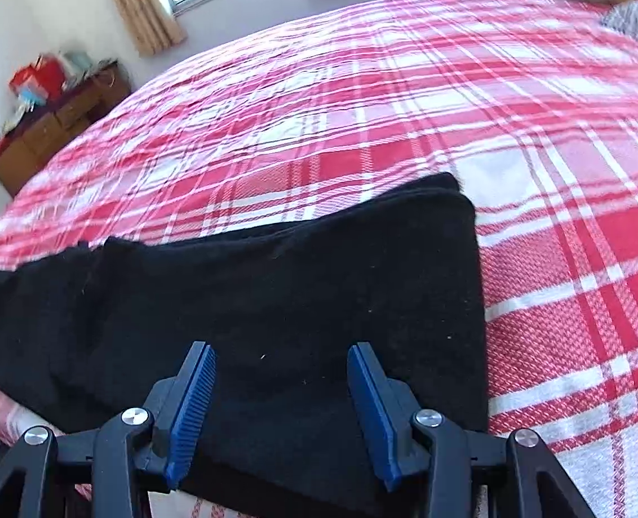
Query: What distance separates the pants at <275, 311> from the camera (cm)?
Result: Looks like 15.6 centimetres.
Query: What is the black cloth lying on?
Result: A red and white plaid bed cover.
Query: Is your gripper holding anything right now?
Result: No, the gripper's jaws are open and not gripping anything.
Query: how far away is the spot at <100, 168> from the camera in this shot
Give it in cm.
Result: About 48.8 centimetres.
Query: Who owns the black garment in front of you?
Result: Can't tell from the photo.
